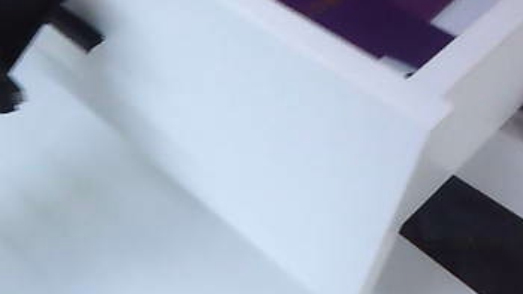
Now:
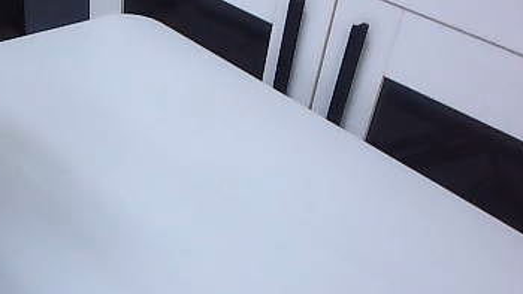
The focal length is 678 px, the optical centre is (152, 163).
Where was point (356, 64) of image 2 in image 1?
hidden
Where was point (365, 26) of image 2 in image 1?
hidden
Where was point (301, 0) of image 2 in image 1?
hidden
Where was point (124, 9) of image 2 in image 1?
out of view
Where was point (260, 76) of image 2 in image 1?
hidden
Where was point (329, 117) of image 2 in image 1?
hidden
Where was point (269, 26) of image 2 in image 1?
hidden
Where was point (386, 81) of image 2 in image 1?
hidden
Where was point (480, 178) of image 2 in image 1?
[459, 225]
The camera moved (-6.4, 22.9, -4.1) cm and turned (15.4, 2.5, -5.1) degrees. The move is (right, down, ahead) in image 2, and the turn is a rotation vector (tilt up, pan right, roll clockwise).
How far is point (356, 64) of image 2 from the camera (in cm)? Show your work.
Match in image 1: hidden, so can't triangulate
Depth ≈ 67.8 cm
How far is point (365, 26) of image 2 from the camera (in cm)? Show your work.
Match in image 1: hidden, so can't triangulate
Depth ≈ 65.6 cm
